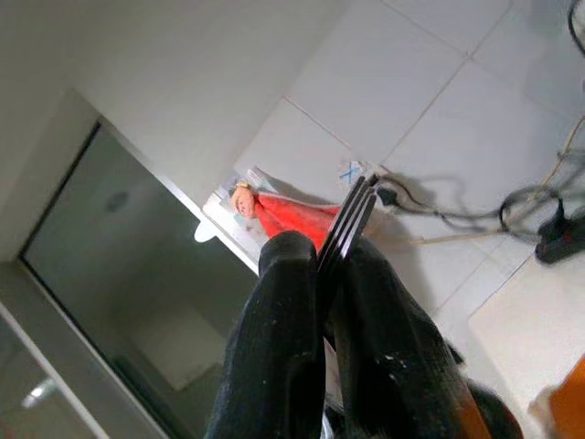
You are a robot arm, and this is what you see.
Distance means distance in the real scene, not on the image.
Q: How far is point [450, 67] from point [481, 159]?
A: 20.3 centimetres
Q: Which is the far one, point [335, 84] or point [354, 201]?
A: point [335, 84]
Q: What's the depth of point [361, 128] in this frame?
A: 81.0 centimetres
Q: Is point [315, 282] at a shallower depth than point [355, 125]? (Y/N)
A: Y
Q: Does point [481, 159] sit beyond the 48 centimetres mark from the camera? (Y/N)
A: Y
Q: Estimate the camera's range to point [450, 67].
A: 75.7 centimetres
